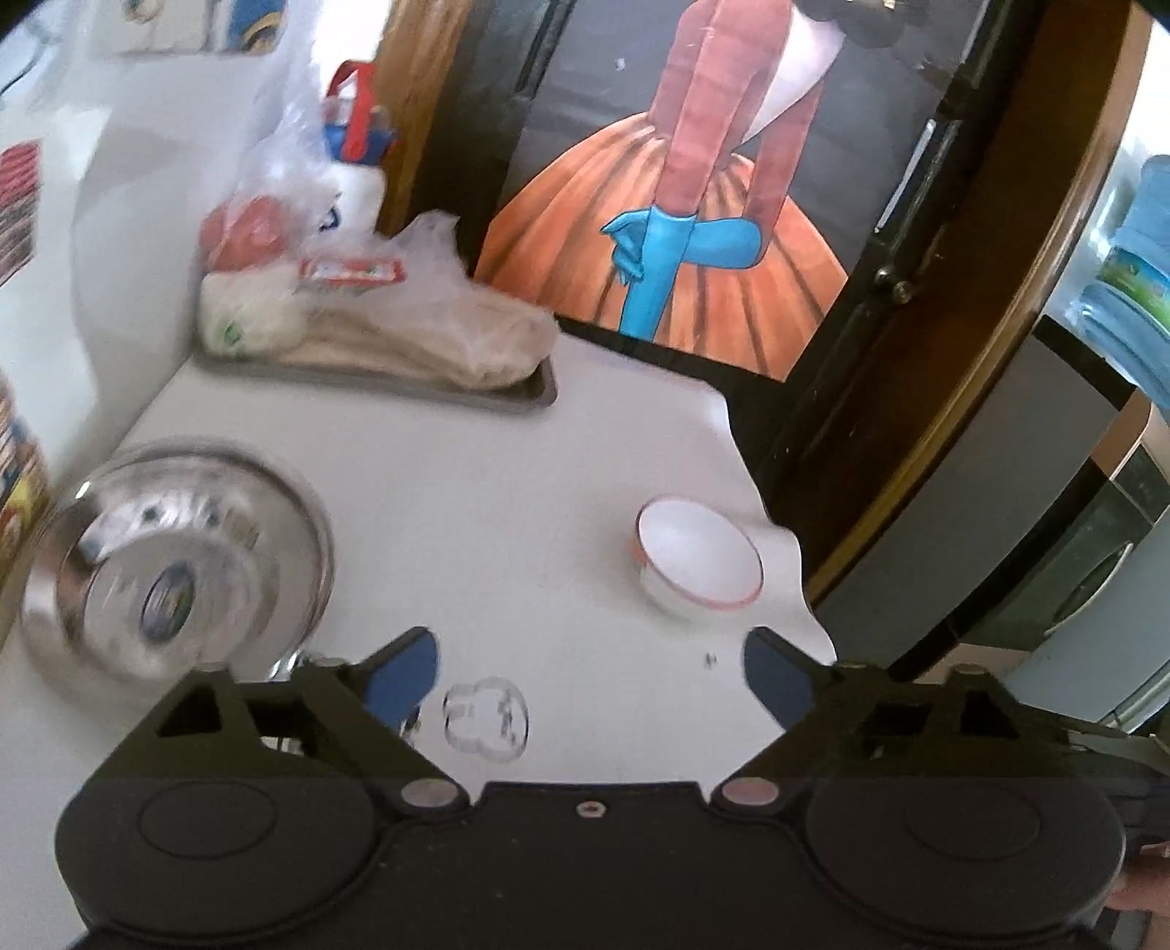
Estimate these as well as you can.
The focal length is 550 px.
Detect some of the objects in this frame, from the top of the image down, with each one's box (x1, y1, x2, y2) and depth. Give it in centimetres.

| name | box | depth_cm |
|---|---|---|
| painting of woman | [477, 0, 907, 380] | 75.4 |
| white plastic bottle | [324, 61, 396, 233] | 34.5 |
| clear plastic bag | [200, 77, 337, 272] | 31.9 |
| clear plastic bag | [302, 212, 559, 390] | 37.5 |
| clear plastic bag | [199, 261, 309, 358] | 31.5 |
| rectangular metal tray | [194, 341, 558, 414] | 44.4 |
| round metal tray | [22, 441, 333, 701] | 21.6 |
| white bowl | [634, 496, 764, 620] | 35.3 |

